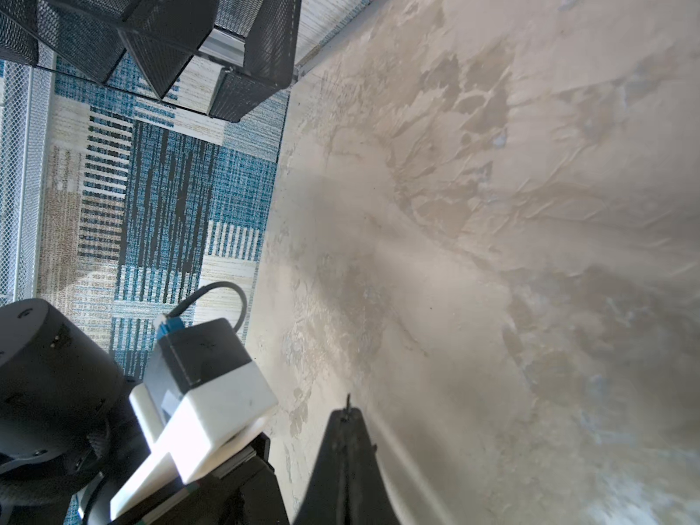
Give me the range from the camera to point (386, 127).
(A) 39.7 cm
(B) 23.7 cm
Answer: B
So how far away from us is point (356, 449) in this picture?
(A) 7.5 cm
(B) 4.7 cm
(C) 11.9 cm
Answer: A
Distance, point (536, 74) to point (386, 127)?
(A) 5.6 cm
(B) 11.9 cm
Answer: B
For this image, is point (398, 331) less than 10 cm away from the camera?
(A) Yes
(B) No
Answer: B
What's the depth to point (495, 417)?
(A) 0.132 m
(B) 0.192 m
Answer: A
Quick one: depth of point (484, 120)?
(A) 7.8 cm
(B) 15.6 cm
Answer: B
